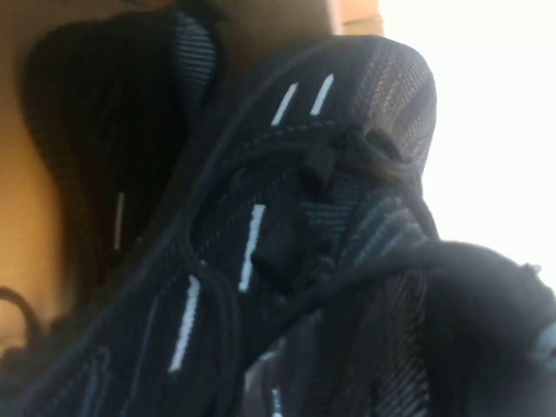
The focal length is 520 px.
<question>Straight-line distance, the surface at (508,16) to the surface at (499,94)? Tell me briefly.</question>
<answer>Around 2.4 inches, point to point.</answer>
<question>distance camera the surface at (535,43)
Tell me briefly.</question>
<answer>Close to 16.1 inches.</answer>
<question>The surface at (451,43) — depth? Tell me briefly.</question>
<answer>17.8 inches or so.</answer>
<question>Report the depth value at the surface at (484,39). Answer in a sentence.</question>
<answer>Its depth is about 17.0 inches.</answer>
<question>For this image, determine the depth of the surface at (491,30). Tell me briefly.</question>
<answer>16.8 inches, roughly.</answer>
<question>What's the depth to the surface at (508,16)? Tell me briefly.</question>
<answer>Approximately 16.4 inches.</answer>
